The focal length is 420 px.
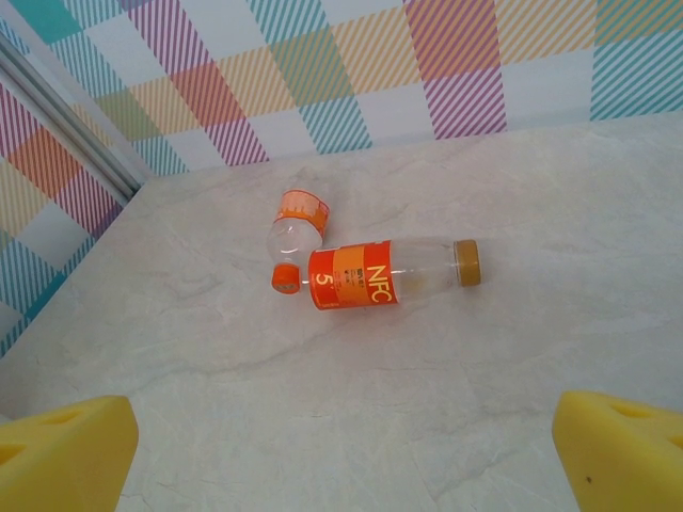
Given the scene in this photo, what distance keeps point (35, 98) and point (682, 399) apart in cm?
88.3

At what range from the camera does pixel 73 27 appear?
576 millimetres

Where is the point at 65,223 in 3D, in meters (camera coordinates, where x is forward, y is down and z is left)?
(0.729, -0.059, 0.475)

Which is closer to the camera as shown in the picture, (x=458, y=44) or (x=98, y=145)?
(x=458, y=44)

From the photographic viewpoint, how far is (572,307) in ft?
1.091

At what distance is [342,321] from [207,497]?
0.187m

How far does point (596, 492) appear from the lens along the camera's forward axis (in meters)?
0.079

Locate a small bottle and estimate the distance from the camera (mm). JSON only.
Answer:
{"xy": [294, 235], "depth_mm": 438}

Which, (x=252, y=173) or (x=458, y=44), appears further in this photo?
(x=252, y=173)

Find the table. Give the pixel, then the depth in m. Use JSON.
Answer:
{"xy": [427, 384], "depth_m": 0.335}

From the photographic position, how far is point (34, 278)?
681 mm

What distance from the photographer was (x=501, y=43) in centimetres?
43.7

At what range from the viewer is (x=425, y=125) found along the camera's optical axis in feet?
1.764

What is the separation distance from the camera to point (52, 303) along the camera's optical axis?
0.628 m

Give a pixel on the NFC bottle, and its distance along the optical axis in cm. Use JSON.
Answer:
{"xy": [363, 275], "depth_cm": 36.5}

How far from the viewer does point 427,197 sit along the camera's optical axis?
47.7 cm

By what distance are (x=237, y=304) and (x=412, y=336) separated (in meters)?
0.211

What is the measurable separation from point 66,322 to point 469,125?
23.77 inches

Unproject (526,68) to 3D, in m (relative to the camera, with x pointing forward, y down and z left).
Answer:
(0.449, -0.204, -0.206)

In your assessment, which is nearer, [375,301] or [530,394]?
[530,394]
